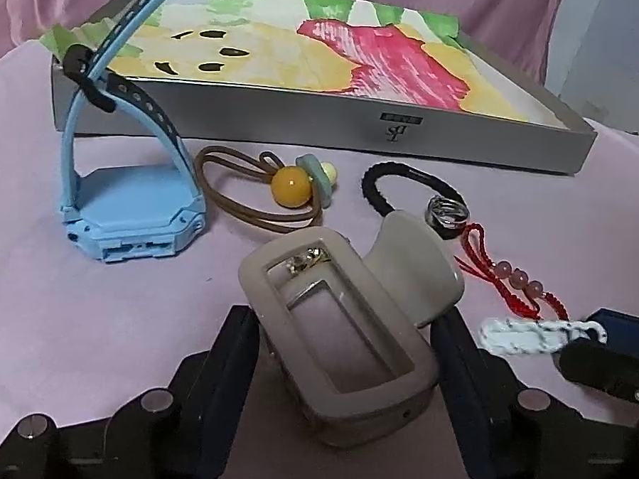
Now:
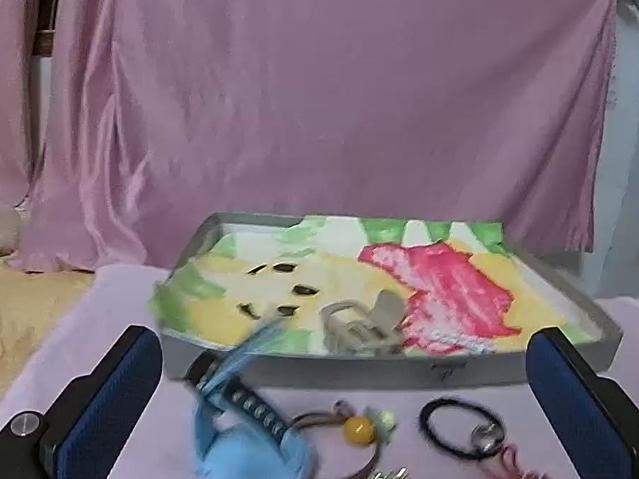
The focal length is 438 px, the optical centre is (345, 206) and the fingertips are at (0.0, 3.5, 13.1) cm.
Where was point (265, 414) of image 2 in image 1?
[156, 112]
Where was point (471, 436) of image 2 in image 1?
[427, 208]
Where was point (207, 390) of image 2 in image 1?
[87, 78]
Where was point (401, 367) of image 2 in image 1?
[343, 115]
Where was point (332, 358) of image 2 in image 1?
[258, 91]
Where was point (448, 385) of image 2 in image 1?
[398, 151]
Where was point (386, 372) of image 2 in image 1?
[323, 120]
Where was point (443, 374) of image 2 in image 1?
[393, 130]
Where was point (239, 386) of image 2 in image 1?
[129, 82]
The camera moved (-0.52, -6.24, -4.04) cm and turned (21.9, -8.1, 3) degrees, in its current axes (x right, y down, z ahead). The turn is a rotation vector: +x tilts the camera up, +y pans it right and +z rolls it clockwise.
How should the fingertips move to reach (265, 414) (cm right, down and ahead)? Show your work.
Same point in image 1: (156, 112)
Lens distortion: too large to triangulate
Estimated depth ≈ 17.2 cm
Right of the camera ≈ -3.5 cm
Down from the camera ≈ 9.0 cm
From the fingertips = (right, down, depth) − fingertips = (-3.5, 9.0, 17.2) − (0.0, 3.5, 13.1) = (-3.5, 5.5, 4.1) cm
Is that point where the fingertips would close? no
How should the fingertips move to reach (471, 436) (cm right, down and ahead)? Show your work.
Same point in image 1: (427, 208)
Lens distortion: too large to triangulate
Estimated depth ≈ 23.2 cm
Right of the camera ≈ 7.7 cm
Down from the camera ≈ 13.9 cm
From the fingertips = (right, down, depth) − fingertips = (7.7, 13.9, 23.2) − (0.0, 3.5, 13.1) = (7.7, 10.4, 10.1) cm
Is that point where the fingertips would close? no
